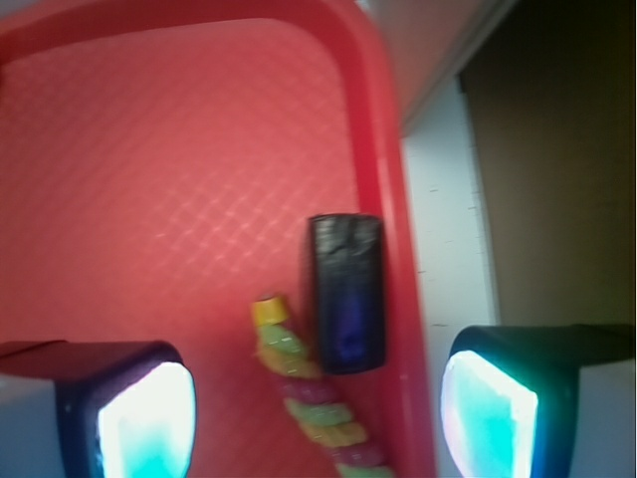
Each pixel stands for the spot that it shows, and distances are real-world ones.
Q: Measure the spot at pixel column 487, row 303 to the spot at pixel column 435, row 226, straight line.
A: 4.5 centimetres
Q: Please tell me the depth of the spot at pixel column 487, row 303 as seen from the camera.
A: 15.5 centimetres
Q: From where the camera is, is the spot at pixel column 363, row 81 the more distant one compared to the spot at pixel column 435, row 226?
A: nope
Q: Tell me how far into the scene the spot at pixel column 259, row 403 sits, measured from the camera.
A: 14.1 centimetres
Q: Determine the distance from the spot at pixel column 259, row 403 to the spot at pixel column 404, row 222.
A: 9.8 centimetres
Q: What's the range from the camera to the spot at pixel column 250, row 176?
A: 14.8 centimetres
Q: how far away is the spot at pixel column 404, row 222 from the camera in this shot
A: 12.7 centimetres
